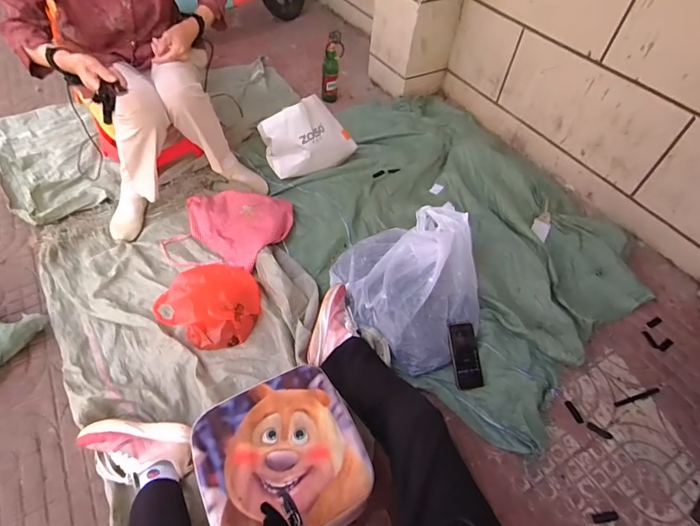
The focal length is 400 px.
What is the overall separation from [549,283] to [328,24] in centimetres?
215.8

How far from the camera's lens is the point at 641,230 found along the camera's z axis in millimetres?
1485

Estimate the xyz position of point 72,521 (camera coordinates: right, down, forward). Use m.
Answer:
(-0.573, 0.533, 0.826)

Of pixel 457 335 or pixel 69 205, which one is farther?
pixel 69 205

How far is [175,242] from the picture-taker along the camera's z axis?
50.11 inches

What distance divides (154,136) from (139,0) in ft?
1.250

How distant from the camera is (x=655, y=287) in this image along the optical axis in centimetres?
131.8

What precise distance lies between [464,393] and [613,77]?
45.16 inches

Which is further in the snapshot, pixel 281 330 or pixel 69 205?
pixel 69 205

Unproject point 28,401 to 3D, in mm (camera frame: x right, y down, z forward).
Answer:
(-783, 338, 973)

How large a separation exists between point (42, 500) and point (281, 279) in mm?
699

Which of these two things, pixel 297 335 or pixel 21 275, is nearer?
pixel 297 335

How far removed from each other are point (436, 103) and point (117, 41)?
127.3 centimetres

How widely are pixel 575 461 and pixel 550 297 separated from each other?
449 millimetres

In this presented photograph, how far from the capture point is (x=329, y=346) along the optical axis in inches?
39.88

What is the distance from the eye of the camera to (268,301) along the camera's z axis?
113.7 cm

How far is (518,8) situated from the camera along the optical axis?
1504mm

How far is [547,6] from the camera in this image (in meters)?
1.426

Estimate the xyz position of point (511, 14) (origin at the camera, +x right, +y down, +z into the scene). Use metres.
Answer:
(0.622, -0.953, 1.534)

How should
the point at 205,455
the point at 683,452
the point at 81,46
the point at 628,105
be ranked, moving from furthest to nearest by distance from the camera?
1. the point at 628,105
2. the point at 81,46
3. the point at 683,452
4. the point at 205,455

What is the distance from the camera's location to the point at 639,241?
148.7 centimetres

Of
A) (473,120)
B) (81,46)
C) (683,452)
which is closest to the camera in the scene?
(683,452)

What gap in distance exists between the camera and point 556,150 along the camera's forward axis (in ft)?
5.316
